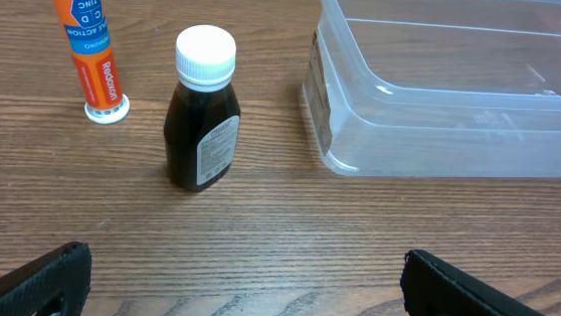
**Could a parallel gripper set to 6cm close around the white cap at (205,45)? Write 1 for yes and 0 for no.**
1

